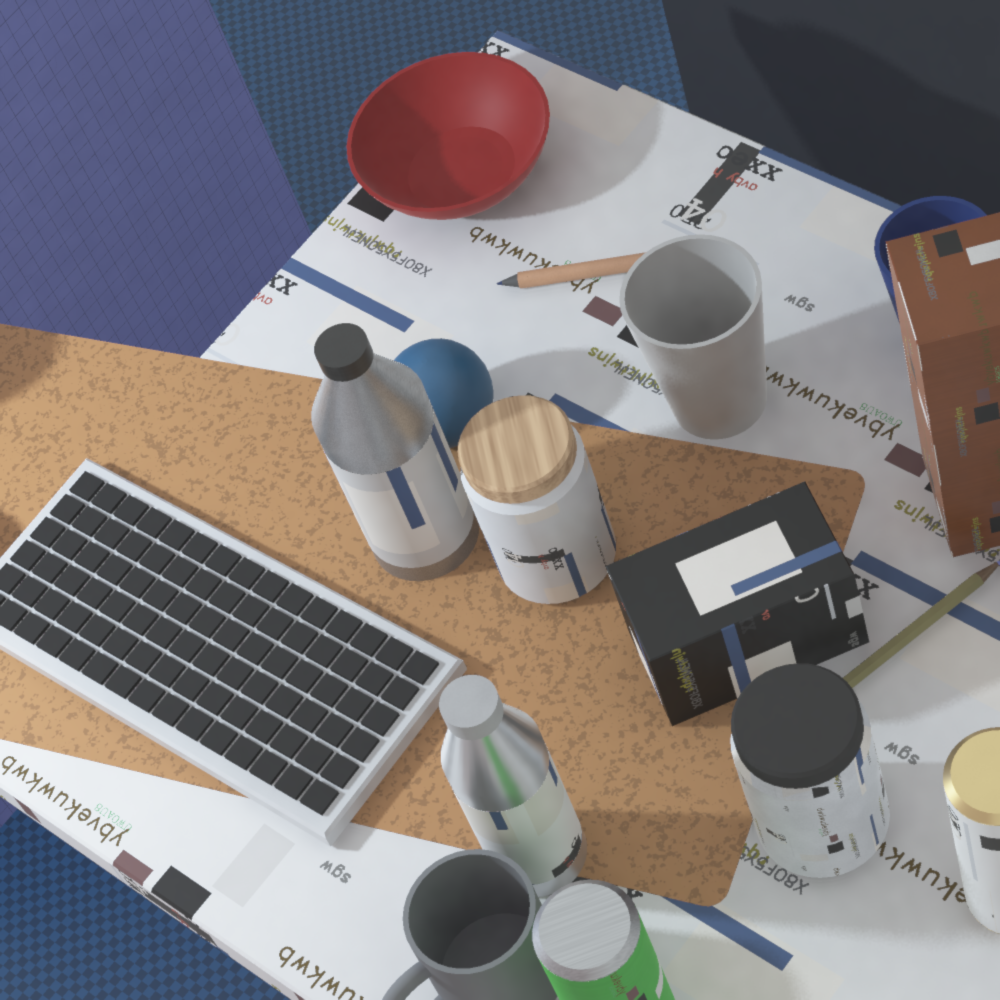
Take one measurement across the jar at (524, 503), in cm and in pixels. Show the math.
Physical span ≈ 6.9 cm
Edges: (478, 520), (594, 478)
Span in the image = √((594 − 478)² + (520 − 478)²) = 123 px
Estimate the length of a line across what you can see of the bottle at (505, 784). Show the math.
Physical span ≈ 5.2 cm
Edges: (461, 806), (553, 762)
Span in the image = √((553 − 461)² + (806 − 762)²) = 102 px
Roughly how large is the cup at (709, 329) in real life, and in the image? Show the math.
Physical span ≈ 12.2 cm
Edges: (665, 241), (755, 421)
Span in the image = √((755 − 665)² + (421 − 241)²) = 201 px
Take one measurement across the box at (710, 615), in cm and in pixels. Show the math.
Physical span ≈ 12.2 cm
Edges: (636, 647), (845, 558)
Span in the image = √((845 − 636)² + (647 − 558)²) = 227 px
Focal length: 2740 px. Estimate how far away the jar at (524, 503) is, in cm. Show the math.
Distance = focal length × physical span ÷ span in the image = 2740 × 6.9 ÷ 123 = 153.7 cm
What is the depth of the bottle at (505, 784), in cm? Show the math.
Distance = focal length × physical span ÷ span in the image = 2740 × 5.2 ÷ 102 = 139.7 cm
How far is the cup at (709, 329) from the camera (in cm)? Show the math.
Distance = focal length × physical span ÷ span in the image = 2740 × 12.2 ÷ 201 = 166.3 cm
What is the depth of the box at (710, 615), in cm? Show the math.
Distance = focal length × physical span ÷ span in the image = 2740 × 12.2 ÷ 227 = 147.3 cm
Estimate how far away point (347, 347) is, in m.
1.48
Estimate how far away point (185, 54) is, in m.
2.15
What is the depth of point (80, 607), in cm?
163.4
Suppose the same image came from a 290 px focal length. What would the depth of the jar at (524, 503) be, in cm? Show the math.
Distance = focal length × physical span ÷ span in the image = 290 × 6.9 ÷ 123 = 16.3 cm
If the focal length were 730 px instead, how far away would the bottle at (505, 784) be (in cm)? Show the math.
Distance = focal length × physical span ÷ span in the image = 730 × 5.2 ÷ 102 = 37.2 cm
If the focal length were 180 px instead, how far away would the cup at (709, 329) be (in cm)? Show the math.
Distance = focal length × physical span ÷ span in the image = 180 × 12.2 ÷ 201 = 10.9 cm
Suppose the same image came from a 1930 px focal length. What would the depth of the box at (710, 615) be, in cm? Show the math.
Distance = focal length × physical span ÷ span in the image = 1930 × 12.2 ÷ 227 = 103.7 cm
